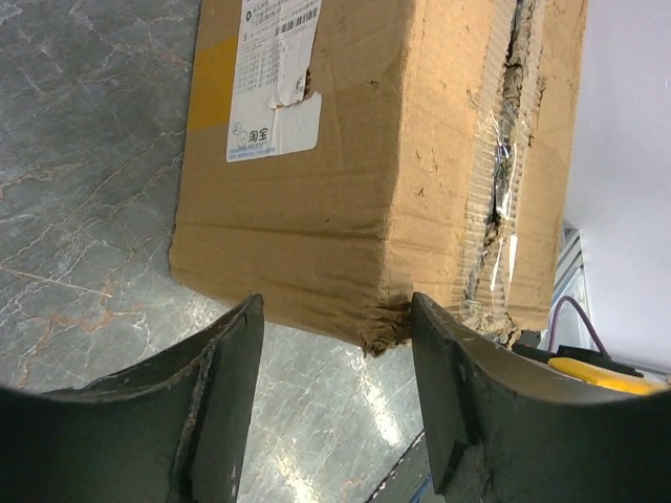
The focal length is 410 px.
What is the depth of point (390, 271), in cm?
13.7
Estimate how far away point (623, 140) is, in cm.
59.6
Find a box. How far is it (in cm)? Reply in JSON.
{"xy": [394, 168], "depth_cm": 13.4}
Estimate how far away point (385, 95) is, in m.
0.137
